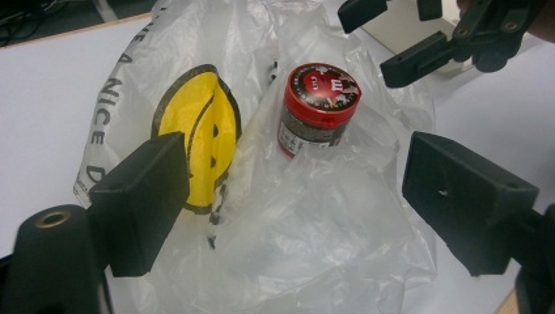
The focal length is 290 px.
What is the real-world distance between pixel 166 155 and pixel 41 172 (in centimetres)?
24.2

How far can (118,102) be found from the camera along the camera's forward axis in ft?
0.600

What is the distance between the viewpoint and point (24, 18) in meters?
1.398

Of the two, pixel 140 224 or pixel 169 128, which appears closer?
pixel 140 224

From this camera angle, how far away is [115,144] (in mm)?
173

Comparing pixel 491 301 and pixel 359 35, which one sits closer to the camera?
pixel 491 301

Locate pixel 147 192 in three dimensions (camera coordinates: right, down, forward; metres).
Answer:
(-0.035, 0.009, 0.075)

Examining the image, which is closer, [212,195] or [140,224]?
[140,224]

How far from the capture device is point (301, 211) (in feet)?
0.778

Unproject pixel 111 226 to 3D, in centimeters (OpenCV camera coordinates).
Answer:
(-4.0, 1.7, 6.9)

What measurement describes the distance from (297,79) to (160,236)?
7.68 inches

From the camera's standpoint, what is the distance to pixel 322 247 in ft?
0.729

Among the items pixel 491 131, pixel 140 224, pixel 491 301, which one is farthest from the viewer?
pixel 491 131

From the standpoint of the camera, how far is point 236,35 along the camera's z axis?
0.826 feet

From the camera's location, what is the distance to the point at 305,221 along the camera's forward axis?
0.767ft

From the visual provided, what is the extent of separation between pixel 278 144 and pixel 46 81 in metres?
0.266

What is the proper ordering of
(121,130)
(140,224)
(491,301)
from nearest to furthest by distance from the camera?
(140,224) < (121,130) < (491,301)

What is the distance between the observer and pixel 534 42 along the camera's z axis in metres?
0.482

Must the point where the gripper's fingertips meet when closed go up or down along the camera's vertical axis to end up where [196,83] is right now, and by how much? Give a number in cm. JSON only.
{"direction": "up", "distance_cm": 5.3}

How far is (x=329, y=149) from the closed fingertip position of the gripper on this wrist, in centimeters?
16.1

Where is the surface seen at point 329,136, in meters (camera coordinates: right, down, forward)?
(0.045, -0.018, 0.249)

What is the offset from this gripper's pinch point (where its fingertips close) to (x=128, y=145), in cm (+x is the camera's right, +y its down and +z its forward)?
(-9.9, -0.3, 7.2)

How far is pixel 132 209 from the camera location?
0.069 m

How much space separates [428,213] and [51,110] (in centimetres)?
35.0

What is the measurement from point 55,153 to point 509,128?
506 mm

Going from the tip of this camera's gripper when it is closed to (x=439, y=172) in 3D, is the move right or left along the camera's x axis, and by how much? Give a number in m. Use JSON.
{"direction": "right", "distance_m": 0.044}

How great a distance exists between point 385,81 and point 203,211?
163mm
